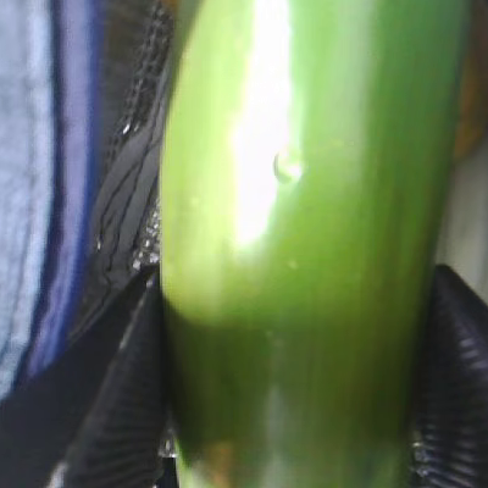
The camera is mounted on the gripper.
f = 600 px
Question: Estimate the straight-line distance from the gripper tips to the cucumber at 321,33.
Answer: From the end effector fingertips to the cucumber at 321,33 it is 6.0 cm.

